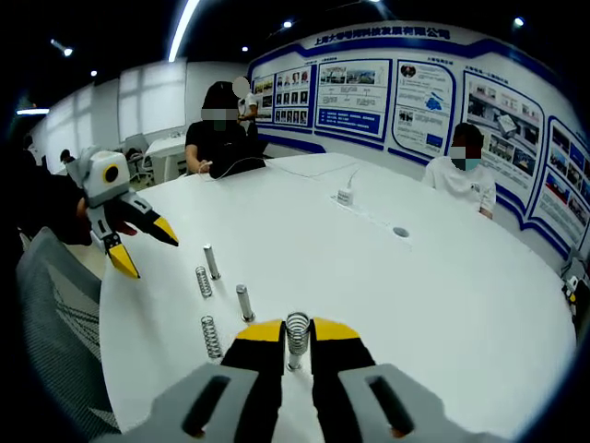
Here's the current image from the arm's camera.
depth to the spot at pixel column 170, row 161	1629 mm.
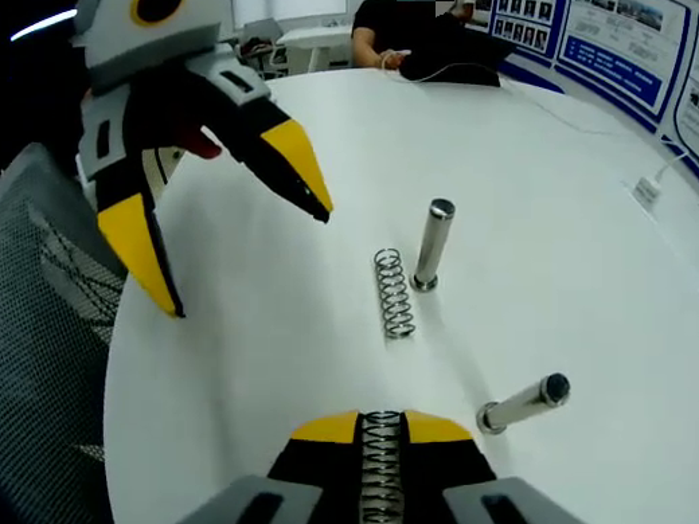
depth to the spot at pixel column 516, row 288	156 mm.
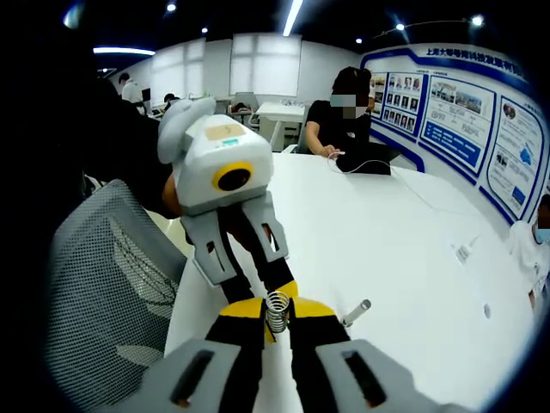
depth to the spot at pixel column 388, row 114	2630 mm.
